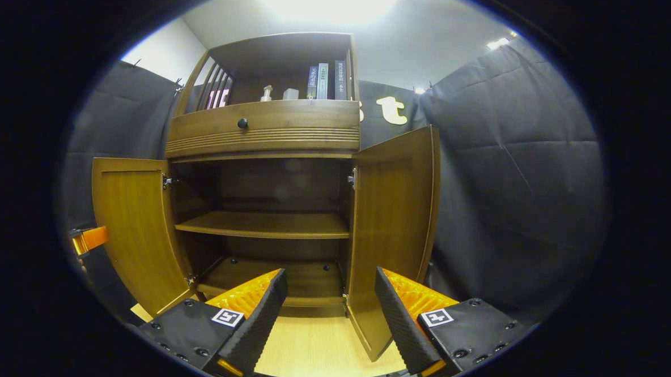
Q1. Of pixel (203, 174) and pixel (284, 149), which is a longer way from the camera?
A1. pixel (203, 174)

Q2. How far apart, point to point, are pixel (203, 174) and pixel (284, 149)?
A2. 41.2 cm

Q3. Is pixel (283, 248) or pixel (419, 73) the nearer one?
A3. pixel (283, 248)

